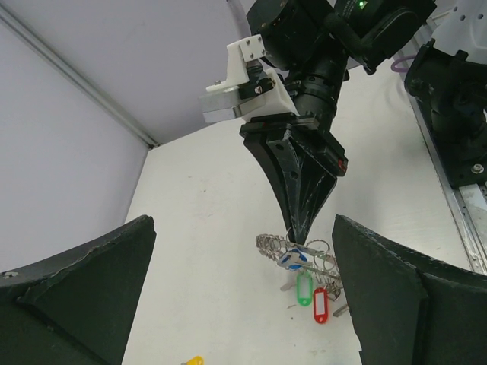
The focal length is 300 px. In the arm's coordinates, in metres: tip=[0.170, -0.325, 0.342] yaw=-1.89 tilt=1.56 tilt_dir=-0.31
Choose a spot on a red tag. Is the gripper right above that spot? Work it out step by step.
Red tag: pixel (320, 296)
Spot straight below the gripper: (379, 341)
Gap right in the picture ≈ -0.064 m
Gap up in the picture ≈ 0.065 m
Picture right, in the arm's axes = (cos(yaw), sin(yaw)) = (cos(-1.89), sin(-1.89)) = (-0.314, -0.949)
Picture up, in the arm's axes = (-sin(yaw), cos(yaw)) = (0.949, -0.314)
Move = gap right × picture right + gap up × picture up = -0.064 × (-0.314, -0.949) + 0.065 × (0.949, -0.314) = (0.082, 0.040) m
Goal = tip + move = (0.170, -0.325) + (0.082, 0.040) = (0.252, -0.285) m
Length of the move = √(0.082² + 0.040²) = 0.091 m
Lined up (within 0.02 m)? 0.091 ≥ 0.02, so no
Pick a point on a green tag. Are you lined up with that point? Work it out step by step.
Green tag: pixel (303, 280)
Spot straight below the gripper: (379, 341)
Gap right in the picture ≈ -0.087 m
Gap up in the picture ≈ 0.092 m
Picture right, in the arm's axes = (cos(yaw), sin(yaw)) = (cos(-1.89), sin(-1.89)) = (-0.314, -0.949)
Picture up, in the arm's axes = (-sin(yaw), cos(yaw)) = (0.949, -0.314)
Move = gap right × picture right + gap up × picture up = -0.087 × (-0.314, -0.949) + 0.092 × (0.949, -0.314) = (0.115, 0.054) m
Goal = tip + move = (0.170, -0.325) + (0.115, 0.054) = (0.285, -0.271) m
Length of the move = √(0.115² + 0.054²) = 0.127 m
Lined up (within 0.02 m)? 0.127 ≥ 0.02, so no
